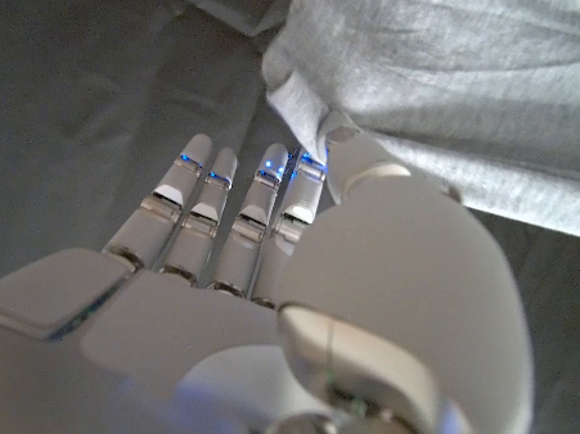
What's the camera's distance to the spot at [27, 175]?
25.8 cm

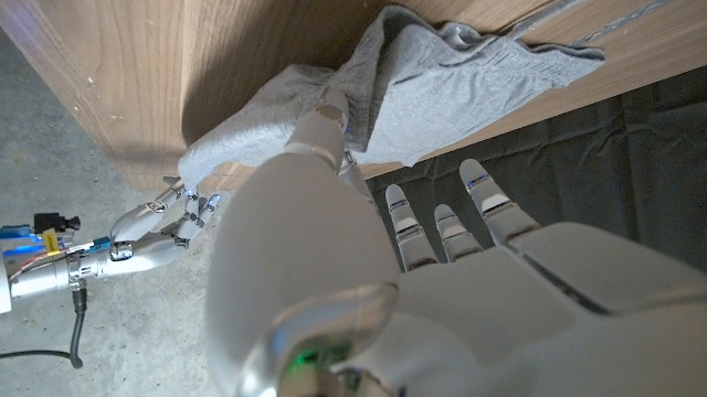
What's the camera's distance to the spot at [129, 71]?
23.4 cm

